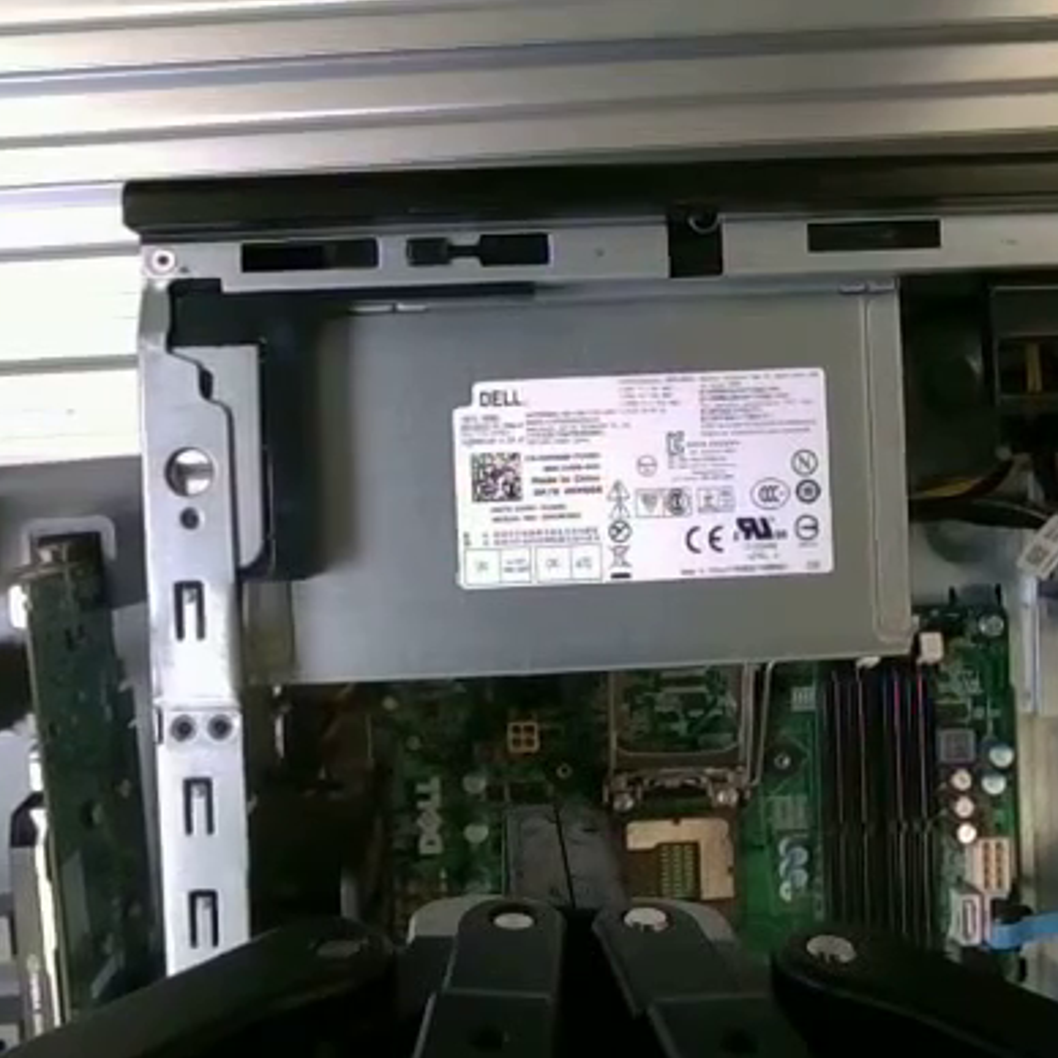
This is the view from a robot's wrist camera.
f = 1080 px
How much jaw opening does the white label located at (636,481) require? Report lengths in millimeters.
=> 42 millimeters
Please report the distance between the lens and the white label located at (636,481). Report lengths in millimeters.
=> 223 millimeters
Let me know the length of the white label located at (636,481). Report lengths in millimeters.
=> 78 millimeters
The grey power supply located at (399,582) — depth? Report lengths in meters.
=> 0.222 meters
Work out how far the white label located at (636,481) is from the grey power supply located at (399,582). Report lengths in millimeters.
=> 53 millimeters
